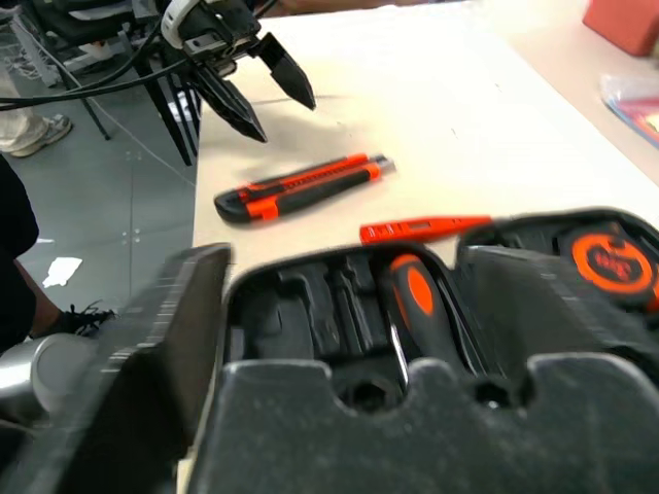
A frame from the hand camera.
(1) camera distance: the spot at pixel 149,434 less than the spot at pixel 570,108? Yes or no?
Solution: Yes.
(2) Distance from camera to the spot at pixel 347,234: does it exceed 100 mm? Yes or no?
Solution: Yes.
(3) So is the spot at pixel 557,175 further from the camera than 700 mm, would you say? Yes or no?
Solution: No.
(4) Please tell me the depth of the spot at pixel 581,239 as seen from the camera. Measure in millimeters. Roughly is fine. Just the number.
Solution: 267
